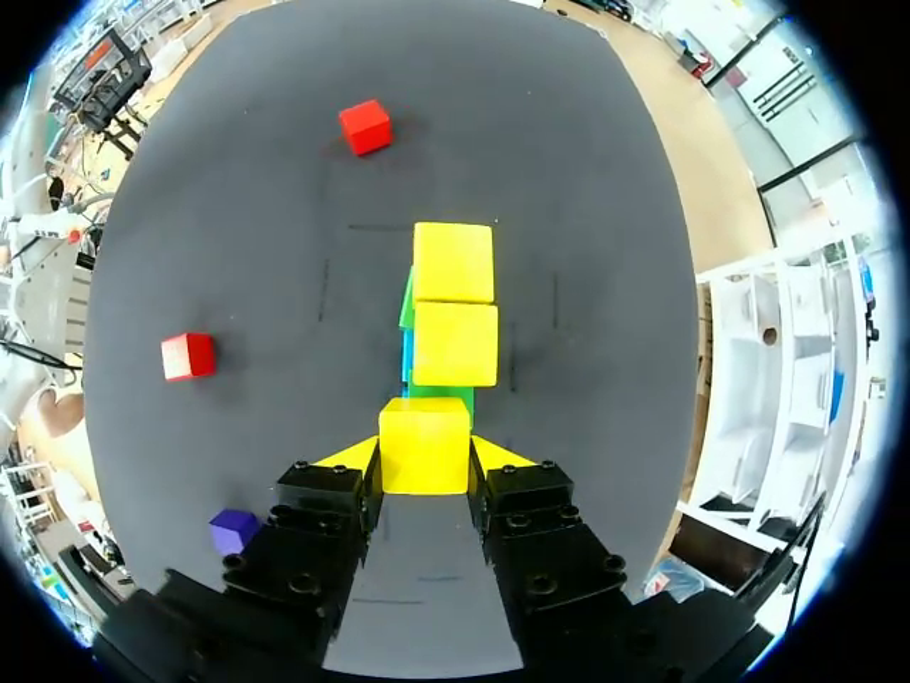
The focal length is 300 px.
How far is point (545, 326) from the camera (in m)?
0.204
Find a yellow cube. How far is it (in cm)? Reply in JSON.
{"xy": [452, 252], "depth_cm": 11.0}
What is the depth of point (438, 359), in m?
0.107
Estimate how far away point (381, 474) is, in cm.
9.6
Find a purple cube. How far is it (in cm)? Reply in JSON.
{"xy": [235, 527], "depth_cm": 14.8}
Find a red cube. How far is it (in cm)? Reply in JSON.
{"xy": [364, 121], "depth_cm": 17.6}
